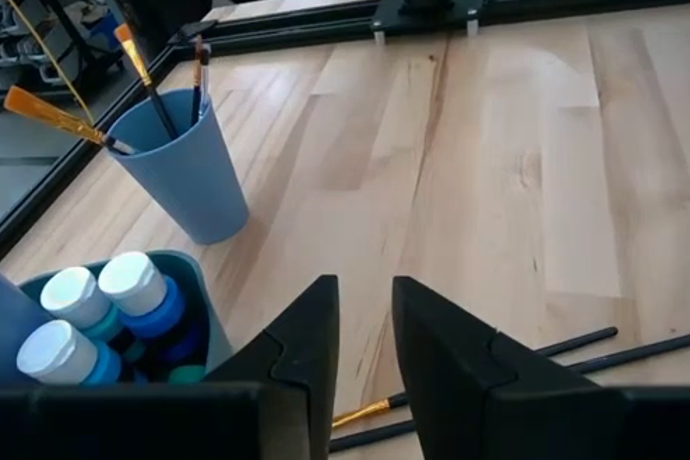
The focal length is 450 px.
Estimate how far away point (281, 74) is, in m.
0.554
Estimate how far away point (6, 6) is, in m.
2.416
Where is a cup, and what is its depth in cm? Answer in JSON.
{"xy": [180, 168], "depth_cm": 31.3}
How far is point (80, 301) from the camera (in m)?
0.223
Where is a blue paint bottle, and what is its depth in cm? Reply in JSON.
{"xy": [159, 315], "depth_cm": 23.2}
